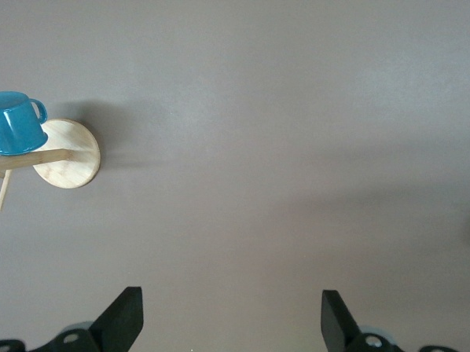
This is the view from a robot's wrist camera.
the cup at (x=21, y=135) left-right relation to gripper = left
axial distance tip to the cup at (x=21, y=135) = 282mm
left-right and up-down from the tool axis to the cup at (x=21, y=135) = left: 322mm and up: 119mm
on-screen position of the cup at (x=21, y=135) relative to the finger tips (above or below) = above
